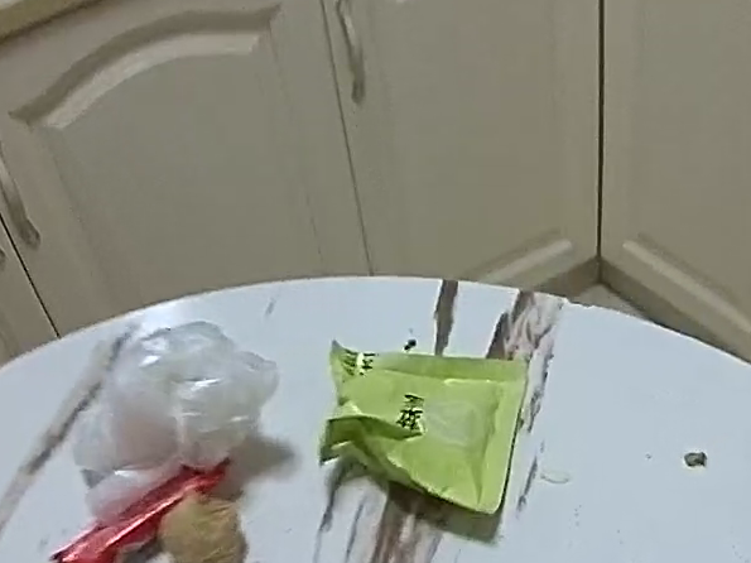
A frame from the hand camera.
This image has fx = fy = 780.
To set a block down between the green snack packet at [429, 426] and the red wrapper at [133, 528] in the image, which side of the green snack packet at [429, 426] should it go on, right or left?
Left

If this image were projected onto a thin screen and watched from in front of the screen, would the green snack packet at [429, 426] appear to the left or right of the red wrapper at [133, 528]?
Right

